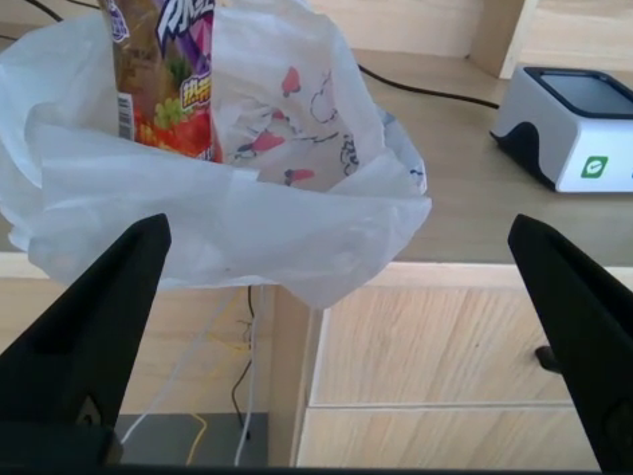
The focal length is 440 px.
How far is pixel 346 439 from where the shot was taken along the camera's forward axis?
371 millimetres

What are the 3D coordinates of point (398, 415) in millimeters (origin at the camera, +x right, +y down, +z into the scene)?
(66, 144, 355)

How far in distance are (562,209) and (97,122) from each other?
1.047ft

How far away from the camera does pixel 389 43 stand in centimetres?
66.6

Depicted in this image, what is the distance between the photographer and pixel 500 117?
0.41 meters

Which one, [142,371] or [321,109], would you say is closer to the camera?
[321,109]

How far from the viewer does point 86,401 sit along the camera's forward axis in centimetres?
7.7

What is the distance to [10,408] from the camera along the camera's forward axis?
2.61 inches

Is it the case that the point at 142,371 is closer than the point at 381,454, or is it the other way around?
the point at 381,454

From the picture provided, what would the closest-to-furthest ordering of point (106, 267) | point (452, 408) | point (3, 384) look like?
1. point (3, 384)
2. point (106, 267)
3. point (452, 408)

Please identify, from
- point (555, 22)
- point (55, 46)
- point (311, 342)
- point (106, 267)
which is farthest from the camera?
point (555, 22)

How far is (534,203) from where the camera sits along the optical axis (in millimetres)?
331

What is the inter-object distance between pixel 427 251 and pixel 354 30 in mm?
494

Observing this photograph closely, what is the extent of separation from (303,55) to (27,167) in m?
0.26

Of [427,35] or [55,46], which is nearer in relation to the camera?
[55,46]

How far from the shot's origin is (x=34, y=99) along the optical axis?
0.694 feet

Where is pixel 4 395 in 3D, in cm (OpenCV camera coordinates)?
(-4.9, 2.5, 6.8)

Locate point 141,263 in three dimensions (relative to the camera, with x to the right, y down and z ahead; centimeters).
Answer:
(-4.3, 0.7, 10.7)

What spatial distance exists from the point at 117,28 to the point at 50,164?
8.8cm

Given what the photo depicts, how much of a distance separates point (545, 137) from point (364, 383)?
0.24 meters

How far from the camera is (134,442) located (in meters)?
1.02

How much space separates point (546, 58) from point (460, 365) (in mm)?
579

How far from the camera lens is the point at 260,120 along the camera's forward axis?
1.297 feet
